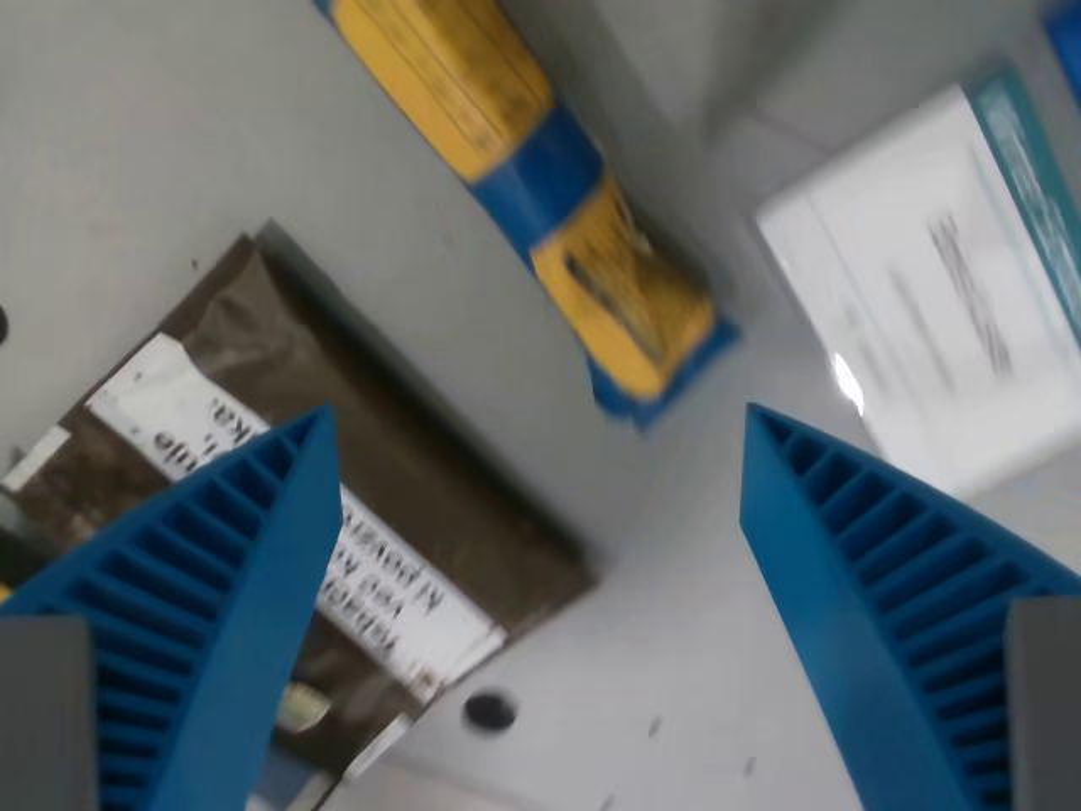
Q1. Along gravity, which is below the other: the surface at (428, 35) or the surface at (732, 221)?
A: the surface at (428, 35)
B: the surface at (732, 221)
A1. B

